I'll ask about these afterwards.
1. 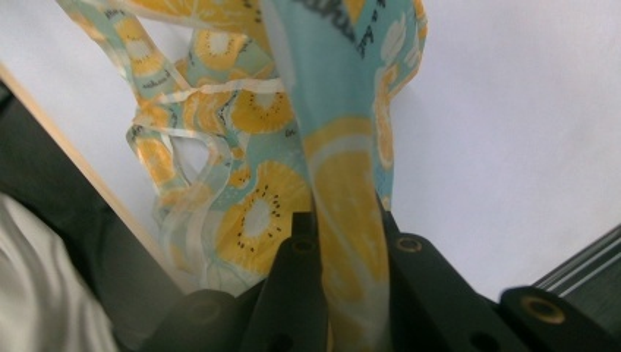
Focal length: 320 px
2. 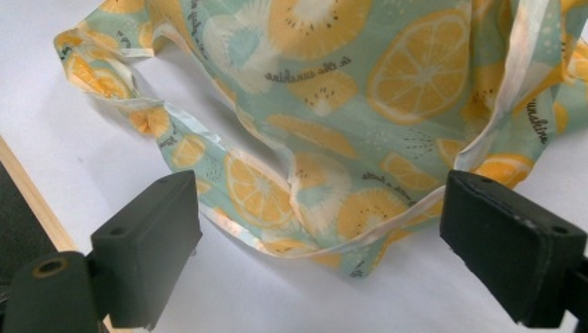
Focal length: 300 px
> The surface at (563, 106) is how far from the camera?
155 millimetres.
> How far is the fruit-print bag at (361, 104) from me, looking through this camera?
126 millimetres.
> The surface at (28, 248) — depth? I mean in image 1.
401 millimetres.
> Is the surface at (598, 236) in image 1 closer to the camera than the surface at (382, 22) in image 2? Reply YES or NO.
NO.
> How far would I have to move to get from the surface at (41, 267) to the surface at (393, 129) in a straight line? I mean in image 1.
464 millimetres.
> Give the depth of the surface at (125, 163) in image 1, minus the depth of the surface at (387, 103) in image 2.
195 millimetres.
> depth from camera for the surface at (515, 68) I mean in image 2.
105 millimetres.
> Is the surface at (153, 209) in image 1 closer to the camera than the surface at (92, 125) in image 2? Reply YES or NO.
NO.
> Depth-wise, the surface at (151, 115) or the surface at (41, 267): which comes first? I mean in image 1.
The surface at (151, 115).
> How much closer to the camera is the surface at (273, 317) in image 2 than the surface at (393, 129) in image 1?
147 millimetres.
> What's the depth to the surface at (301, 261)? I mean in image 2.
170 millimetres.
